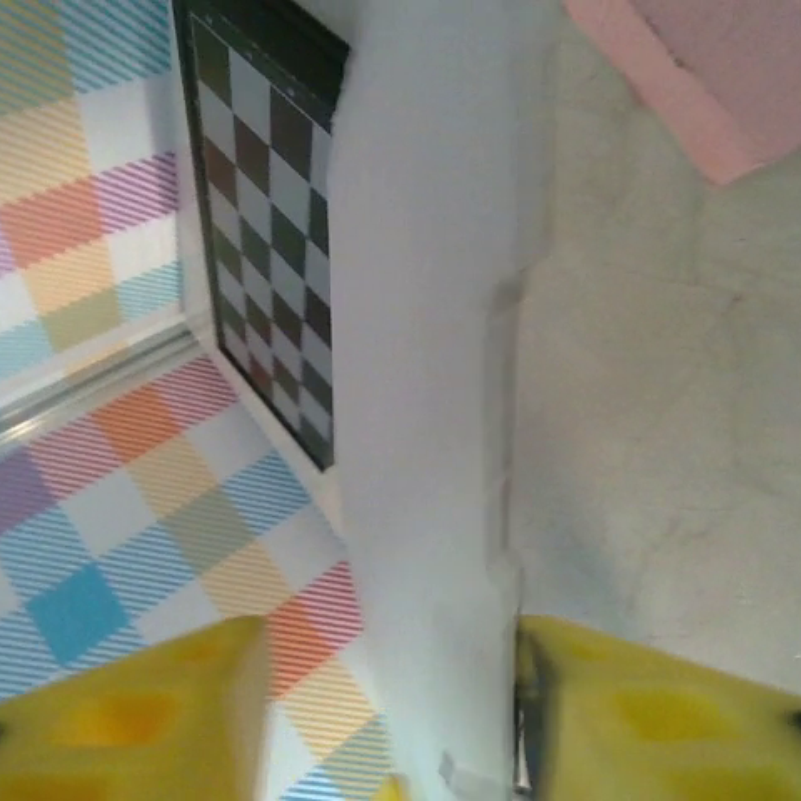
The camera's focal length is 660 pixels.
**gap between jaw tips and the checkerboard seen at column 264, row 120? Give it in meters. No need to be exact.**
0.35

